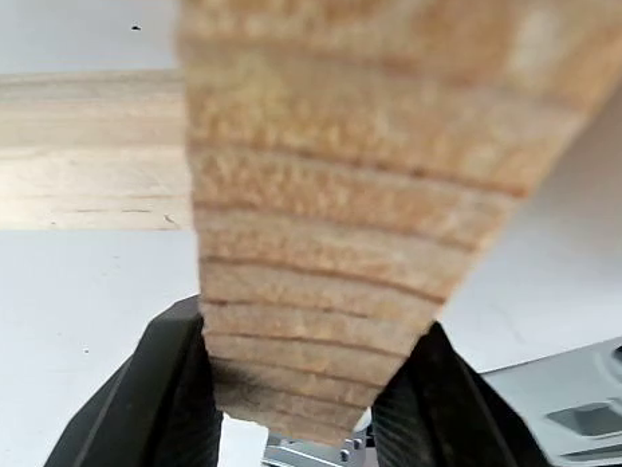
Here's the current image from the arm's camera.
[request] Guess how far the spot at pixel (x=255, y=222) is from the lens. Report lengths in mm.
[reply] 52
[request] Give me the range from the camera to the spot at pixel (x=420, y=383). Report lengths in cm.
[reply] 6.0
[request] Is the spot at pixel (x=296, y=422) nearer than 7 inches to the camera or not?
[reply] yes
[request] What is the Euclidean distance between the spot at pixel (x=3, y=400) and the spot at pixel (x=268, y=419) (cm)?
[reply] 15.7
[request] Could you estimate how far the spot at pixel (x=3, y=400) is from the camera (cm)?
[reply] 16.4
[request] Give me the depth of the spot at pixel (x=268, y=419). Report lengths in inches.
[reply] 3.0
